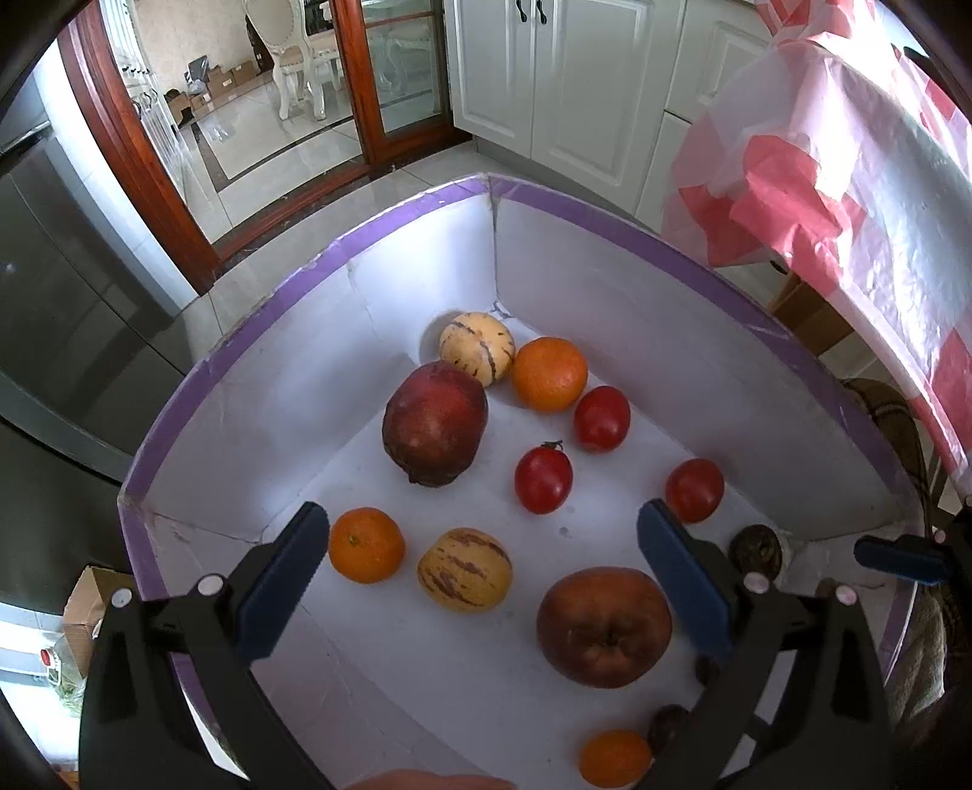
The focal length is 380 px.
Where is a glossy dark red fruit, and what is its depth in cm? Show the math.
Pixel: (602, 415)
Edges: (598, 386), (606, 452)
Size in pixels = √((606 − 598)² + (452 − 386)²) = 66 px
Physical size ≈ 4.0 cm
Distance from the camera = focal length × physical size / size in pixels = 380 × 4.0 / 66 = 23.0 cm
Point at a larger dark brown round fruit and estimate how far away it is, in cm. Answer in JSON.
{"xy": [602, 621], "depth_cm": 14.3}
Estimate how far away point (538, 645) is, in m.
0.184
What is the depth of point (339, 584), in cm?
20.2
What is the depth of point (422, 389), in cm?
19.5
